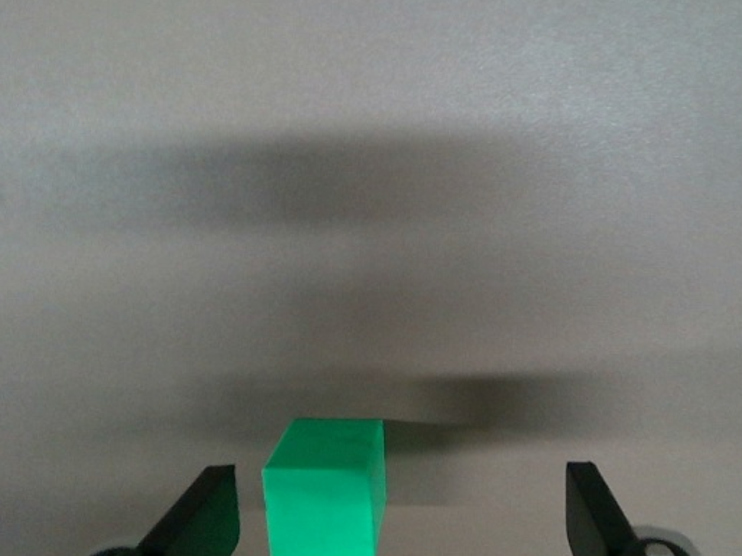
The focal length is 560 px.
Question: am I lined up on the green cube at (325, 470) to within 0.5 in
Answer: No

